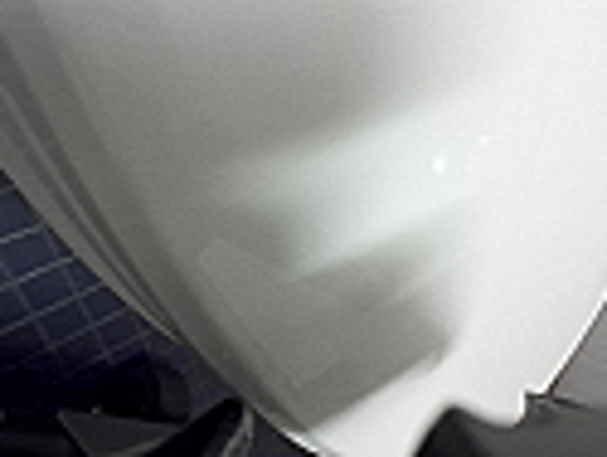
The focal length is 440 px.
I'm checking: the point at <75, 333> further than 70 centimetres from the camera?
No.
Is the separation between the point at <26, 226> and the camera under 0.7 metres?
Yes.
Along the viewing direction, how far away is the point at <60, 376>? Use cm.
I'd say 57.5 centimetres.
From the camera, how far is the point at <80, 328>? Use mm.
Close to 573 millimetres.
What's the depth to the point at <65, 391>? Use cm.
Looks like 58.5 centimetres.
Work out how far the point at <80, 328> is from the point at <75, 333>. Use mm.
I'd say 9 millimetres.
